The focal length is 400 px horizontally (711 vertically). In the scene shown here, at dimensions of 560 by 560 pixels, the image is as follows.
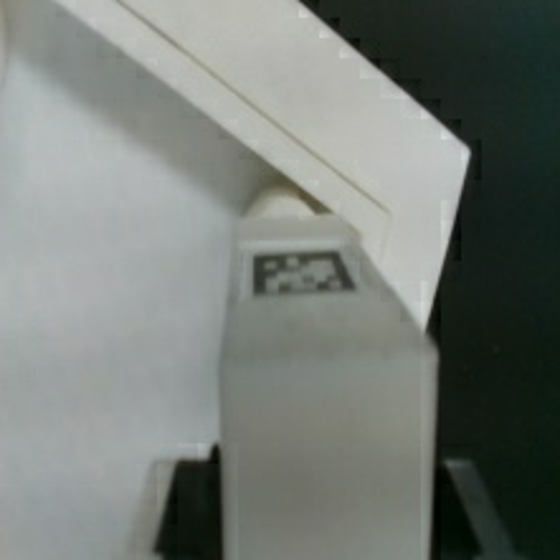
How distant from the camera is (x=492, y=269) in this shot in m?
0.164

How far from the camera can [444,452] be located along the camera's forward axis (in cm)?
17.1

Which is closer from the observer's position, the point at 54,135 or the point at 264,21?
the point at 264,21

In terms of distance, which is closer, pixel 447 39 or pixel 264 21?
pixel 264 21

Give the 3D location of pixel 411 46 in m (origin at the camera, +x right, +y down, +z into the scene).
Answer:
(0.049, -0.049, 0.150)

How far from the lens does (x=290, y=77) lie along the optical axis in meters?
0.119

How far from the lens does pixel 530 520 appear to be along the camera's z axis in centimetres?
18.1

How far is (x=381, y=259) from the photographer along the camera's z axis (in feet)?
0.421

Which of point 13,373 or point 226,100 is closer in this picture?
point 226,100

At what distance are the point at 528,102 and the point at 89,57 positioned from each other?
0.164 m

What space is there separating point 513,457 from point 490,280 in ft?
0.158

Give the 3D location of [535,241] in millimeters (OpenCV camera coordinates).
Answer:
(106, -9, 165)

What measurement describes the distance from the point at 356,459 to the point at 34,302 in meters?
0.129

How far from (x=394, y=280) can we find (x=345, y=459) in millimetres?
74

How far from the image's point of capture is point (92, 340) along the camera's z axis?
148 millimetres

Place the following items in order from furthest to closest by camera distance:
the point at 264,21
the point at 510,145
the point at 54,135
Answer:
the point at 510,145, the point at 54,135, the point at 264,21

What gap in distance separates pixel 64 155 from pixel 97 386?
48mm

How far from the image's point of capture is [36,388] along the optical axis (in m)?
0.148

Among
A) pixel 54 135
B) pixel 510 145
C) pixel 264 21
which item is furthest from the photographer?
pixel 510 145

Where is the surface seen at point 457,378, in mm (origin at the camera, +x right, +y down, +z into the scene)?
(75, 23, 168)

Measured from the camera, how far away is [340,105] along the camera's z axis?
0.398 ft

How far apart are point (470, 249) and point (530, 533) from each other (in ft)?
0.274

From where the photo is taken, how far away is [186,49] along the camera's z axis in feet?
0.377
